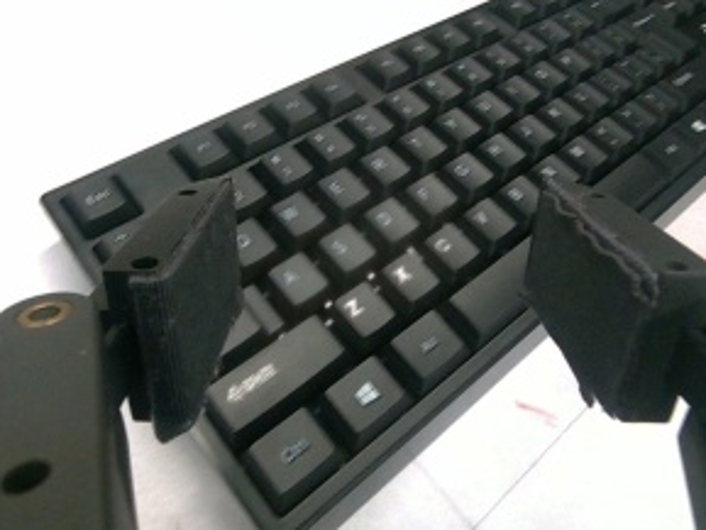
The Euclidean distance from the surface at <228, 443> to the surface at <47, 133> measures 5.8 inches.
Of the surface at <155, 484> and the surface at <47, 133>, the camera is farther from the surface at <47, 133>.
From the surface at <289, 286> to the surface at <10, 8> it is 8.1 inches.
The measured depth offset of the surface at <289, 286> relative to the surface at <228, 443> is 0.8 inches.
